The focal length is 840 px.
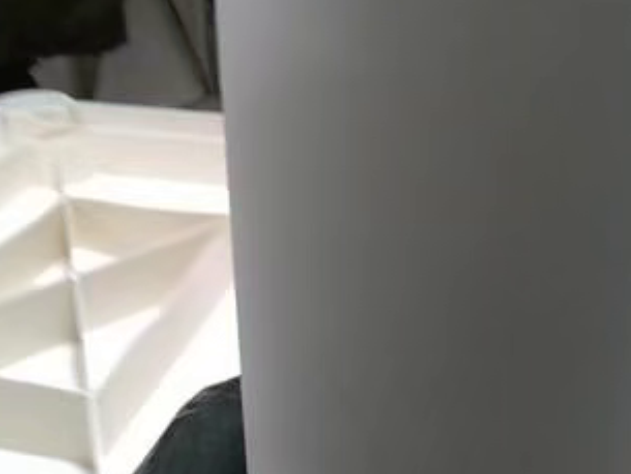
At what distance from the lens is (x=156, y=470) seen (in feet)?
0.205

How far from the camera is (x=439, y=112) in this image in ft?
0.152

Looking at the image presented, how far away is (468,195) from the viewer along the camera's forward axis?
47 mm

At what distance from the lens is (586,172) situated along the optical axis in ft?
0.149

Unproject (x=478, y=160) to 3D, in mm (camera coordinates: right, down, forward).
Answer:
(9, -4, 46)

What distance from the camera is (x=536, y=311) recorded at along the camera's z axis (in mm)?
48

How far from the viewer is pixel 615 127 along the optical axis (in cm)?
4.5

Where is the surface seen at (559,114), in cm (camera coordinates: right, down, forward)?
(1.3, -0.7, 4.5)

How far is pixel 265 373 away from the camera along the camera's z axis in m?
0.055

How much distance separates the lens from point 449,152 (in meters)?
0.047

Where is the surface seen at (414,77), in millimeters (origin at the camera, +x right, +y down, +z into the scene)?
(6, -9, 46)

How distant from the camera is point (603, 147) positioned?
4.5 cm

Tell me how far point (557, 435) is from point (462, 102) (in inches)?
0.82
